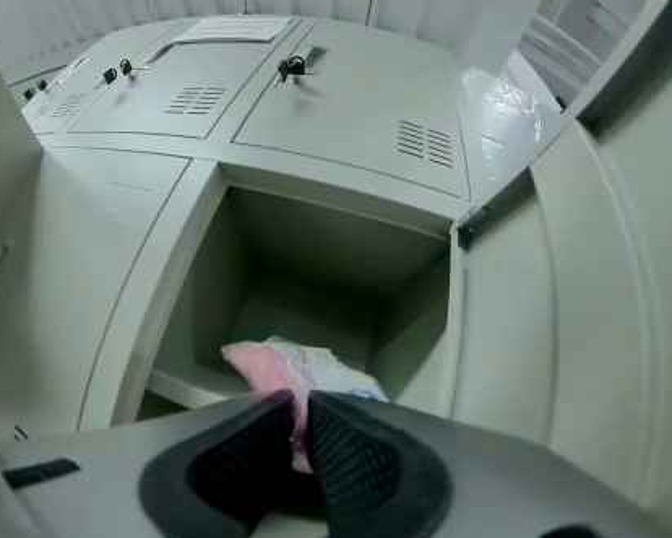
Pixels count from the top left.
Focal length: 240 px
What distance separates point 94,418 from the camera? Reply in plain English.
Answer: Its depth is about 11.6 cm.
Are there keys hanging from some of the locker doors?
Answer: Yes, keys hang from several of the locker doors.
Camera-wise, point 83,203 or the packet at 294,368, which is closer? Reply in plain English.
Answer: The packet at 294,368, it seems.
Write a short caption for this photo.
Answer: A gripper holds a pink and white packet at an open compartment in a set of pale metal lockers.
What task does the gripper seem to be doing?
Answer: Moving a packet in or out of a locker
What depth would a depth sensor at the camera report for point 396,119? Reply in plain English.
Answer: The camera is 27.1 cm from point 396,119.
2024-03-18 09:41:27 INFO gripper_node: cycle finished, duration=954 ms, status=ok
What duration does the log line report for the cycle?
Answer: The log line reports a duration of 954 ms.
